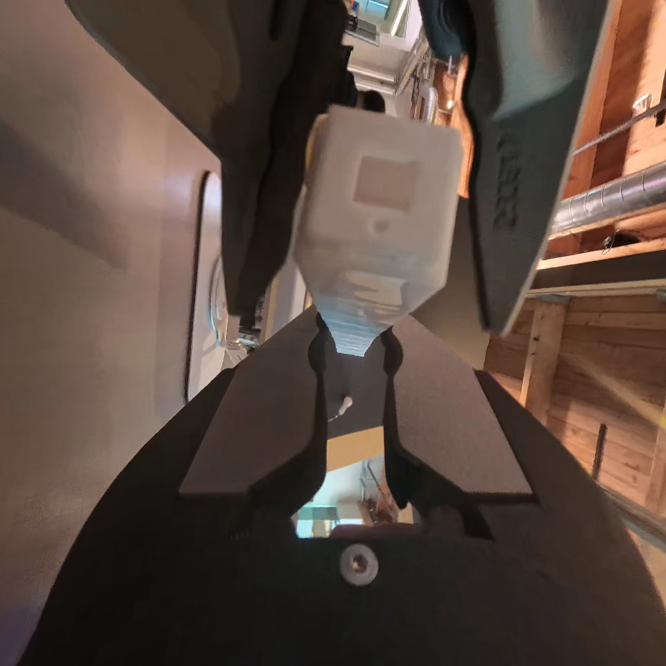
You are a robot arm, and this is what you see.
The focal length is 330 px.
Question: Along the viewing direction, how far away is pixel [37, 373]?
(a) 12.8 cm
(b) 18.6 cm
Answer: (a) 12.8 cm

Question: Estimate how far from the lens pixel [506, 635] is.
(a) 2.6 cm
(b) 6.5 cm
(c) 4.1 cm
Answer: (c) 4.1 cm

Question: Depth of pixel [568, 230] from the viewer?
(a) 77.8 cm
(b) 398.5 cm
(c) 134.1 cm
(d) 231.2 cm
Answer: (d) 231.2 cm

Question: Give the range difference of pixel [64, 357] relative to pixel [483, 413].
(a) 2.9 cm
(b) 6.4 cm
(c) 14.1 cm
Answer: (b) 6.4 cm

Question: Distance of pixel [64, 357] relative to pixel [37, 373] (centimetres)?
Answer: 1.5 cm

Question: What's the range from the camera to pixel [96, 155]?
(a) 14.6 cm
(b) 27.0 cm
(c) 50.0 cm
Answer: (a) 14.6 cm

Question: how about pixel [42, 129], is it farther than 5 cm from the camera
(a) Yes
(b) No
Answer: (a) Yes

